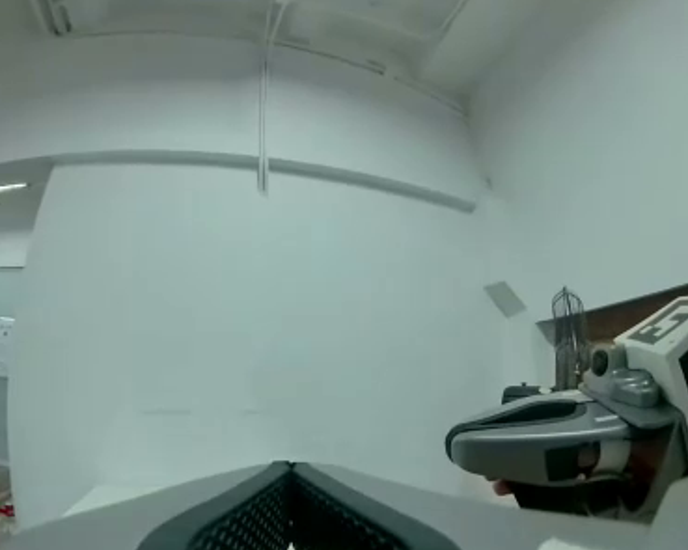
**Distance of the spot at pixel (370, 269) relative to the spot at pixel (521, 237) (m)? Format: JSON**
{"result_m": 0.95}

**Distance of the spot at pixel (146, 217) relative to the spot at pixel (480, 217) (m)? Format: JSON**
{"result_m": 1.79}

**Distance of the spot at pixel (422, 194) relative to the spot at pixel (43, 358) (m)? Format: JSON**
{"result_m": 1.92}

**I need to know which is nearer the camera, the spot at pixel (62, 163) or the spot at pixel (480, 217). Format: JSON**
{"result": "spot at pixel (62, 163)"}

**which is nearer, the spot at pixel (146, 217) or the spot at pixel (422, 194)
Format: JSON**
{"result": "spot at pixel (146, 217)"}

